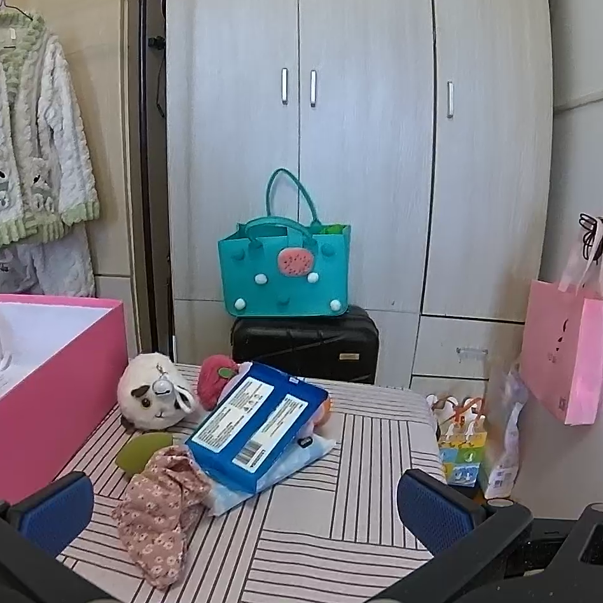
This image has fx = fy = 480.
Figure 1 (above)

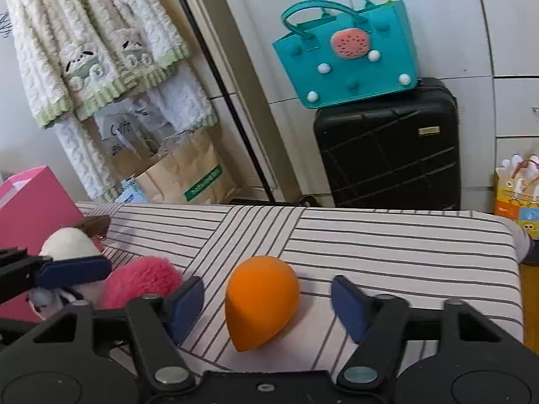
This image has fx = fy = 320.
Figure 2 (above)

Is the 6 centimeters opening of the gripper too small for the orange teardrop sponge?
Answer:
No
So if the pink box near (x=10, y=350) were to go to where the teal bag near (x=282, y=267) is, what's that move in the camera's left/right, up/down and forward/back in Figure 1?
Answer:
Right: 38.8 centimeters, then up: 19.6 centimeters, then forward: 44.7 centimeters
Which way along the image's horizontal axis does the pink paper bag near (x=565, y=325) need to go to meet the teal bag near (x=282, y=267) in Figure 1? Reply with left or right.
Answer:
Left
